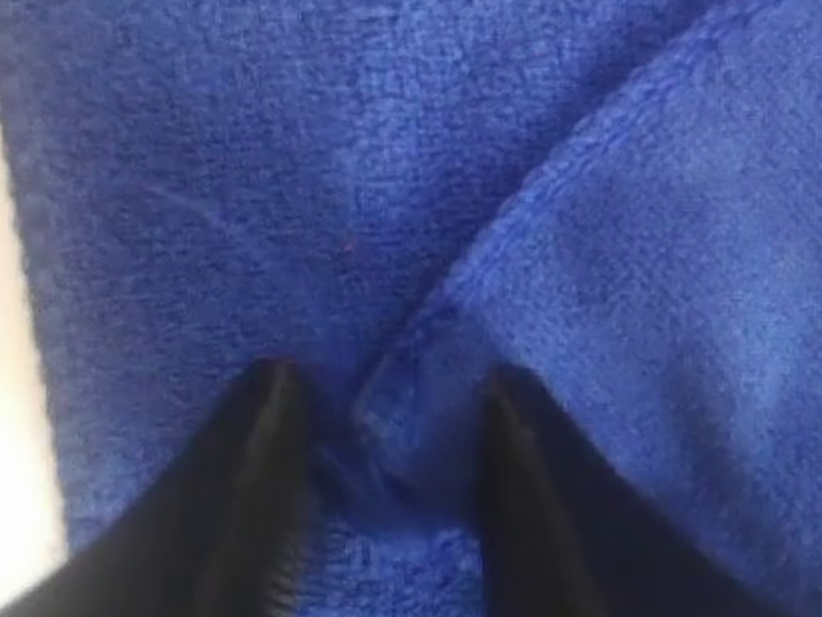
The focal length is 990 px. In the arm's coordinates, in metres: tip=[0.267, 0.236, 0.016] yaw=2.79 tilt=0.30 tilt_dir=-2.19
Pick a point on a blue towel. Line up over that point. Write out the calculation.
Blue towel: at (312, 41)
Going straight down, the gripper lands at: (382, 436)
Offset right in the picture ≈ -0.009 m
Offset up in the picture ≈ 0.048 m
Picture right, in the arm's axes = (cos(yaw), sin(yaw)) = (cos(2.79), sin(2.79)) = (-0.939, 0.344)
Picture up, in the arm's axes = (-sin(yaw), cos(yaw)) = (-0.344, -0.939)
Move = offset right × picture right + offset up × picture up = -0.009 × (-0.939, 0.344) + 0.048 × (-0.344, -0.939) = (-0.008, -0.048) m
Target = tip + move = (0.267, 0.236) + (-0.008, -0.048) = (0.259, 0.188) m
Length of the move = √((-0.008)² + (-0.048)²) = 0.049 m
Lined up before the move (within 0.02 m)? 0.049 ≥ 0.02, so no
